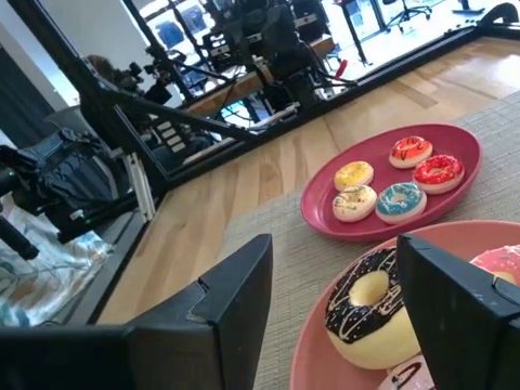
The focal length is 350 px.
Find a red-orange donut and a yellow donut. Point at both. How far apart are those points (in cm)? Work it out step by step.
Red-orange donut: at (438, 173), depth ≈ 33.8 cm
Yellow donut: at (356, 172), depth ≈ 41.3 cm
Gap across the image ≈ 6.8 cm
Depth gap = 41.3 − 33.8 = 7.5 cm
Total distance = √(gap across the image² + depth gap²) = √(6.8² + 7.5²) = 10.1 cm
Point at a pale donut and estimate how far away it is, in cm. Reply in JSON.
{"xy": [354, 202], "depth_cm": 36.4}
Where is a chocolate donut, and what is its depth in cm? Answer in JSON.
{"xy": [371, 334], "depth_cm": 19.3}
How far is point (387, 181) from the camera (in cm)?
40.1
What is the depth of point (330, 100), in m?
0.715
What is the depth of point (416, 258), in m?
0.090
